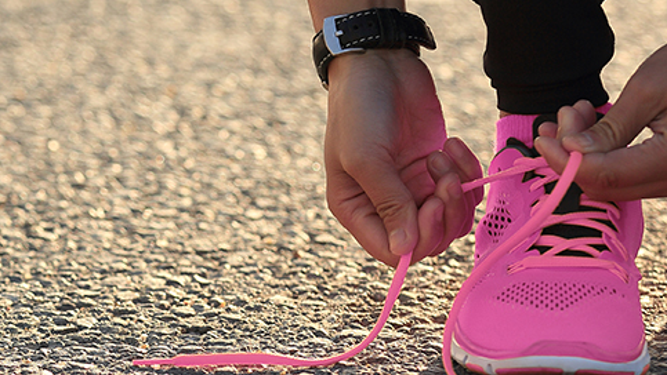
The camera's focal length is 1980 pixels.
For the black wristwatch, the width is 0.020 meters.
